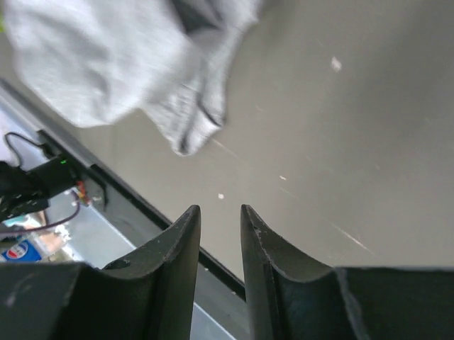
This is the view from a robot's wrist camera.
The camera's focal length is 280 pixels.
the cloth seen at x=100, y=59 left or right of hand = left
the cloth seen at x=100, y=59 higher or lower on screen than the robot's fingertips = higher
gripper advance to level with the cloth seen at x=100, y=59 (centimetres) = 14.8
